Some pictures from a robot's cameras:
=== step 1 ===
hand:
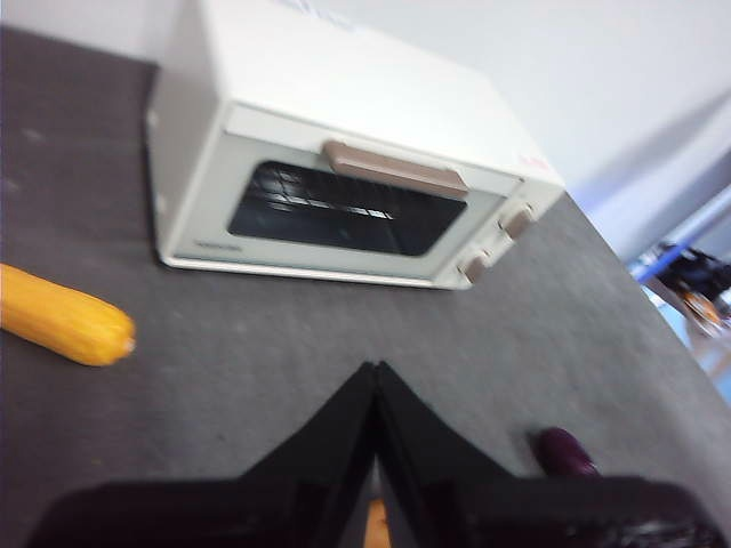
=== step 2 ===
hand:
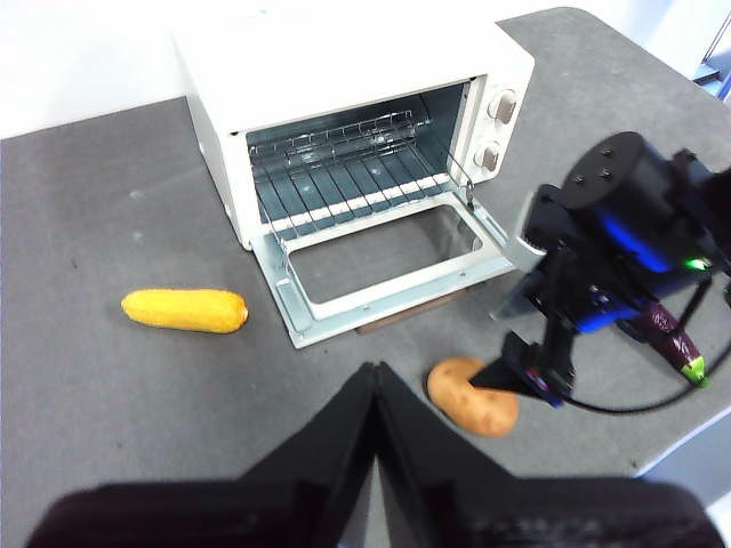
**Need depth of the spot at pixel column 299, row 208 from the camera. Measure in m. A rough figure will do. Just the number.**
0.65

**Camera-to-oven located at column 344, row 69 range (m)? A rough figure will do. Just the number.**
0.53

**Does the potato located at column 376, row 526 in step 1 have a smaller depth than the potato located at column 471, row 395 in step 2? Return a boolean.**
true

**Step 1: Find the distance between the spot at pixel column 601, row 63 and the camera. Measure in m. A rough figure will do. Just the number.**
0.98

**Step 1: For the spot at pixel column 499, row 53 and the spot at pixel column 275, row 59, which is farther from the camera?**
spot at pixel column 499, row 53

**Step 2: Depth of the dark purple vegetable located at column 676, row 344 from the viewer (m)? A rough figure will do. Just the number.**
0.57

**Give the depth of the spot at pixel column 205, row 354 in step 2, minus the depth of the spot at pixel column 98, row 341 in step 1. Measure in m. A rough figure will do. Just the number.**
0.20

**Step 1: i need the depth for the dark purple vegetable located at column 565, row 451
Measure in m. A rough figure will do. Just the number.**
0.53

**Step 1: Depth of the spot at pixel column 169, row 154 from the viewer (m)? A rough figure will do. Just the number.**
0.44

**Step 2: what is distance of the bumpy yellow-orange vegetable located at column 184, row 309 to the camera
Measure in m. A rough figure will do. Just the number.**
0.55

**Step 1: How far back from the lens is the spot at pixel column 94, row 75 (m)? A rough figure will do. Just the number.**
0.60

